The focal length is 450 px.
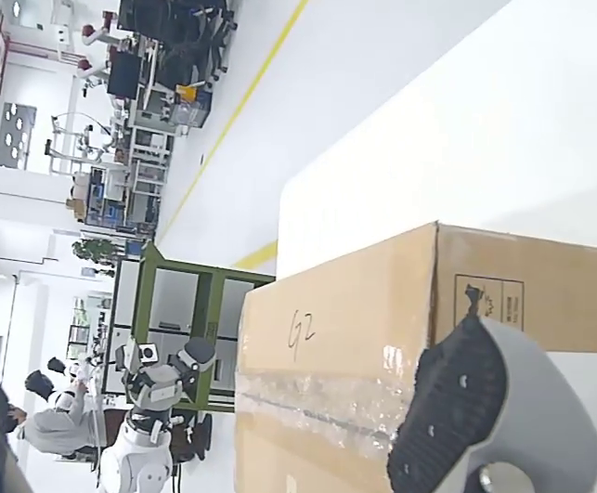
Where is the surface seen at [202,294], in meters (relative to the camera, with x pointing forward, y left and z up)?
(2.115, 0.471, -0.238)

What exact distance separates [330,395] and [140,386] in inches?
14.95

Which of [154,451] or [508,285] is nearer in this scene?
[508,285]

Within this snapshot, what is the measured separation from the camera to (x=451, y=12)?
5.496 ft

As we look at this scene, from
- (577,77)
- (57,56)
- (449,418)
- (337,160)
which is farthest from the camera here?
(57,56)

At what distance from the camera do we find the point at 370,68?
6.910 feet

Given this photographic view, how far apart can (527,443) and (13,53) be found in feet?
23.749

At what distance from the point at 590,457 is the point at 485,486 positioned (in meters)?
0.021

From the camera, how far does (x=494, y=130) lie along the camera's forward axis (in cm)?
45.2

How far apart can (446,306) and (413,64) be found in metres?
1.744

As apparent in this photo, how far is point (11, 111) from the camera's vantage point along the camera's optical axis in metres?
5.556

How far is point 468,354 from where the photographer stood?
3.38 inches

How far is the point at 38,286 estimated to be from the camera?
5705mm

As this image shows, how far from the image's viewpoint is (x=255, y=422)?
1.451ft

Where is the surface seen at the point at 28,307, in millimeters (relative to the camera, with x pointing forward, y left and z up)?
(5642, 3814, -835)

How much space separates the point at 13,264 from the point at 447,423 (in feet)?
22.808

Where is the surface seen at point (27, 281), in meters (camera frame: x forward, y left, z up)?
(5.686, 3.829, -0.466)

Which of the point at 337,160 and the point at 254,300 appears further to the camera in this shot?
the point at 337,160

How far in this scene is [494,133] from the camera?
45.3 centimetres

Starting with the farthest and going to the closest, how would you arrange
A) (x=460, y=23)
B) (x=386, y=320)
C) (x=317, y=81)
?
(x=317, y=81) > (x=460, y=23) > (x=386, y=320)

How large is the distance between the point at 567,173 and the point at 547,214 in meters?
0.033

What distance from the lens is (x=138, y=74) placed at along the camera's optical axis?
470.8cm
